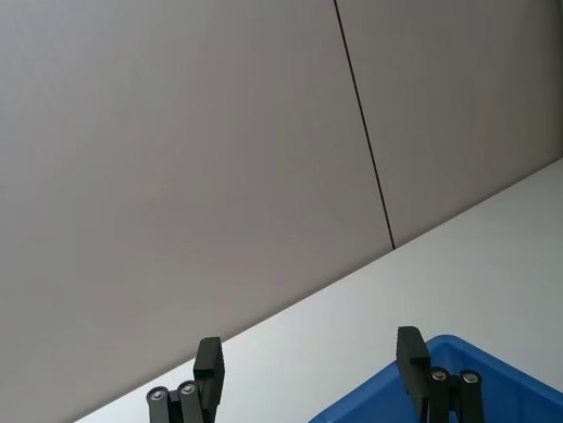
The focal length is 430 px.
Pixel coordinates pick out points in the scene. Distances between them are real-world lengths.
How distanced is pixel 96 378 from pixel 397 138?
496 mm

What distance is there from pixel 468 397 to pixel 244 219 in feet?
1.36

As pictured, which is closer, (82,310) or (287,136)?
(82,310)

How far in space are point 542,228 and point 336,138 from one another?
0.31 m

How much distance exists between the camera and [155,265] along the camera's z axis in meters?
0.50

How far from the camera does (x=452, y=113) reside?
0.65m

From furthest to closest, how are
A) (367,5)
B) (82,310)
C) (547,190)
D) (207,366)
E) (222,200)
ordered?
(547,190) > (367,5) > (222,200) > (82,310) > (207,366)

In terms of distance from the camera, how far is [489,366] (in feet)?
1.00

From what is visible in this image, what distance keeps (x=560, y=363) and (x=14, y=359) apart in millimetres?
524

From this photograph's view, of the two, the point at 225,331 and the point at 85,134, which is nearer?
the point at 85,134

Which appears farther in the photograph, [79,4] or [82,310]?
[82,310]

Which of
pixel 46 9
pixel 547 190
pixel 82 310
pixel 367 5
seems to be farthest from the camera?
pixel 547 190

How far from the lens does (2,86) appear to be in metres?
0.41

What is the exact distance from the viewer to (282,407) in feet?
1.37

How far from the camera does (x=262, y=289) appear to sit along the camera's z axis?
0.57 m

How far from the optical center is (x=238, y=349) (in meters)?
0.52

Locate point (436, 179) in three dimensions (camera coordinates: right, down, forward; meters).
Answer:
(0.242, -0.049, 0.665)

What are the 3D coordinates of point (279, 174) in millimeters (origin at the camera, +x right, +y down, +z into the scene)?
(-2, -48, 551)

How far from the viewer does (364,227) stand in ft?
2.04

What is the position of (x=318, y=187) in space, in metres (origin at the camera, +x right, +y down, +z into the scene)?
(0.051, -0.032, 0.578)

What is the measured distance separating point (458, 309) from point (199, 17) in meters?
0.44

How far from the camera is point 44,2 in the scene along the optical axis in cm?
41.3

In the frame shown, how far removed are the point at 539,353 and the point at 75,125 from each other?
1.653 feet
